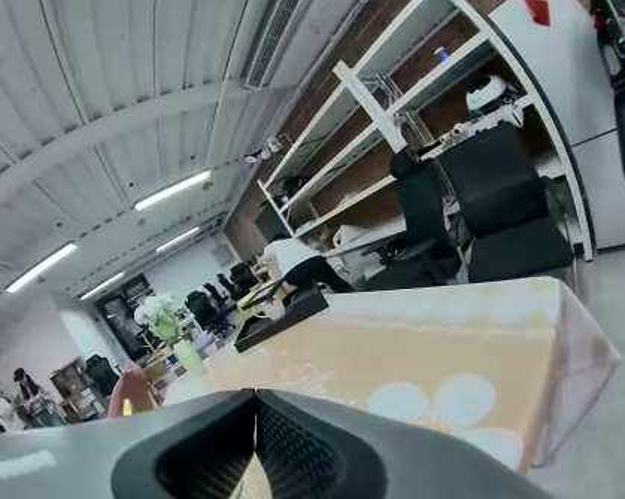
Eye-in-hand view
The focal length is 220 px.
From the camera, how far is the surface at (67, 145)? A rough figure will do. 115 centimetres
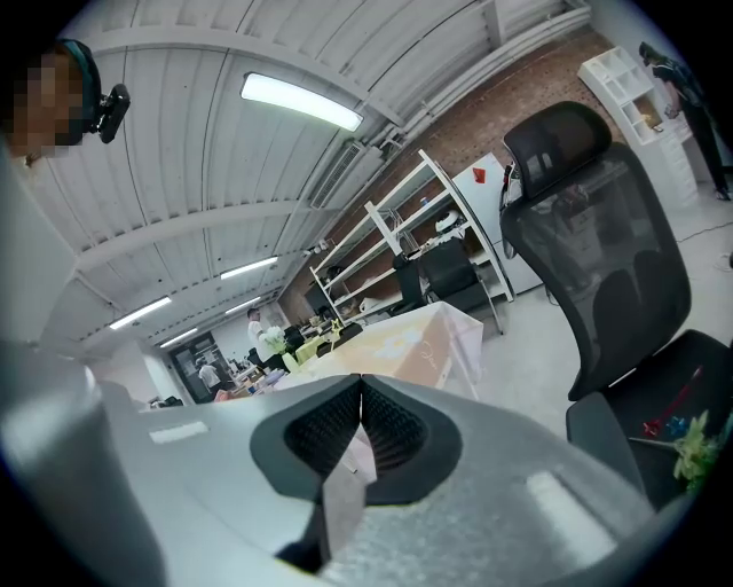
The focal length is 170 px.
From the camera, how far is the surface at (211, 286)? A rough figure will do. 318 centimetres
